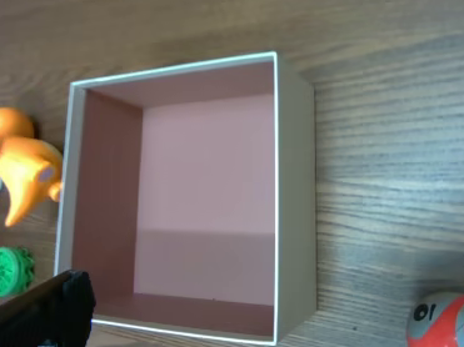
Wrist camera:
Suppose the picture were reflected as in a mirror. Where would the gripper sit relative to the red ball toy, left or right? right
If this photo were printed on thin paper and viewed from the front, which side would the red ball toy be on, left or right? right
